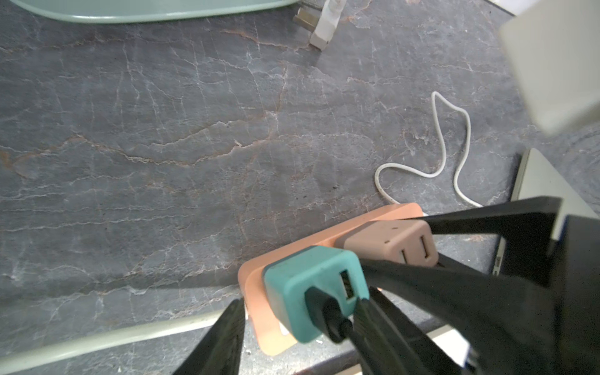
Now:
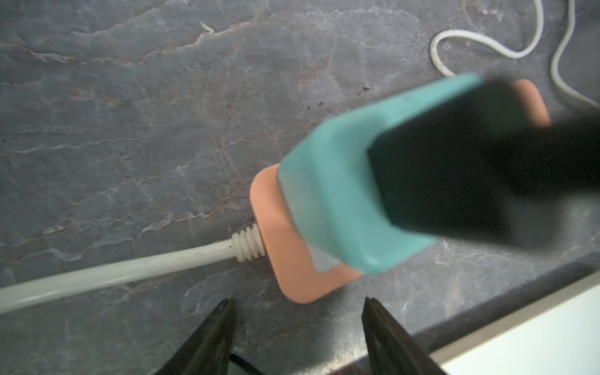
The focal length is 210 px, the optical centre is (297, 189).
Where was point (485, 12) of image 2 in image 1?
[417, 138]
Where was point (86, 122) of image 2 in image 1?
[156, 203]
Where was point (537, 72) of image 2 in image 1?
[445, 178]
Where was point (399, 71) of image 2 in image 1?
[357, 176]
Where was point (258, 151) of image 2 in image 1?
[262, 226]
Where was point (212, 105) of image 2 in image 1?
[236, 195]
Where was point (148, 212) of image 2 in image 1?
[189, 264]
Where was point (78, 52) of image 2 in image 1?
[155, 157]
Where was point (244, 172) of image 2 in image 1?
[252, 240]
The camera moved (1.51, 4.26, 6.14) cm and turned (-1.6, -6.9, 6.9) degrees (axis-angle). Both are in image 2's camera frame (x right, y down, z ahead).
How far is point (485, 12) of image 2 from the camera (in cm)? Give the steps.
In image 1: (417, 138)
Lens distortion: small, but non-square pixels can throw off triangulation
Depth by eye: about 15.0 cm
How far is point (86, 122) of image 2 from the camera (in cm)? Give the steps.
In image 1: (156, 203)
Lens distortion: small
With the camera's turn undone = (156, 203) rotated by (1.6, 6.9, -6.9) degrees = (192, 211)
Disparity in x = 192 - 86 = 106 px
Pixels from centre = 192 - 297 = -105 px
Depth = (focal length * move right - pixels from centre * move ahead) / disparity = (210 * 1.51 - (-105) * 6.14) / 106 = (317.1 - (-644.7)) / 106 = 961.8 / 106 = 9.1 cm
